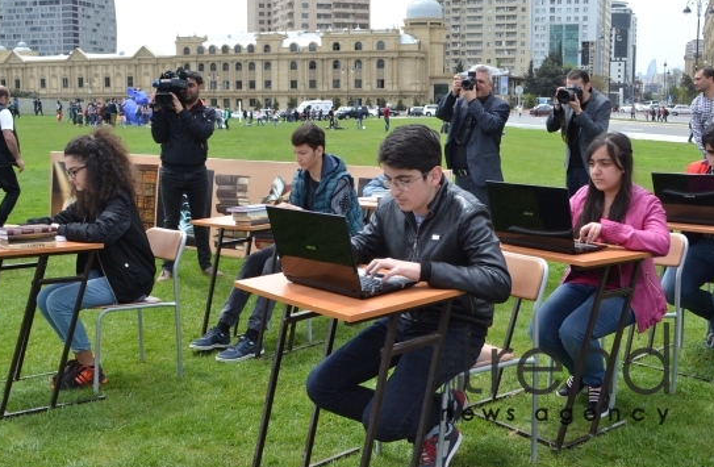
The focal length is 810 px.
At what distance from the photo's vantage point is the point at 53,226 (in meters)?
4.98

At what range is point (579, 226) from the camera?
4766 mm

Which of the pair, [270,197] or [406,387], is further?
[270,197]

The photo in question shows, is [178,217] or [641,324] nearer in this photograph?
[641,324]

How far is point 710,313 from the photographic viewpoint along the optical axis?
573 centimetres

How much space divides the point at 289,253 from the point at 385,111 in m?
50.6

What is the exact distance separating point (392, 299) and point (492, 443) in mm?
1535

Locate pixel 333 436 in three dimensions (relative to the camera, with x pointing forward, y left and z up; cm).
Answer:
(455, 13, -113)

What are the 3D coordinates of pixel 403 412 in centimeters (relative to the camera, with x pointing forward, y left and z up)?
(352, -20, -77)

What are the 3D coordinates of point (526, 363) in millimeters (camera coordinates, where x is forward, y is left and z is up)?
(4223, -883, -678)

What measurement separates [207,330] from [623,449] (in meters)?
3.62

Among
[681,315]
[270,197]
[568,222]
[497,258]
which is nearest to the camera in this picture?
[497,258]

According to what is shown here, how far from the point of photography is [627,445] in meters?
4.35

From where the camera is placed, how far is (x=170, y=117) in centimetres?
855

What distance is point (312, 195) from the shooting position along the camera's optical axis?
622 cm

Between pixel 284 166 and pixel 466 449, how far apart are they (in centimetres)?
571

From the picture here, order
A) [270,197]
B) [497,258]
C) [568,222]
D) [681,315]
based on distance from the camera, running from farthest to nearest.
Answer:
[270,197]
[681,315]
[568,222]
[497,258]

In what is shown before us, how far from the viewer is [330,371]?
150 inches

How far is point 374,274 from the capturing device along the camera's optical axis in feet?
11.3

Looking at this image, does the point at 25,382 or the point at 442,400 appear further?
the point at 25,382

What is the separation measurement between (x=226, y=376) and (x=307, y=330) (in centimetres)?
120

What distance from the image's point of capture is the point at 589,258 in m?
4.11

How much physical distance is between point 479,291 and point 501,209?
1.20 meters
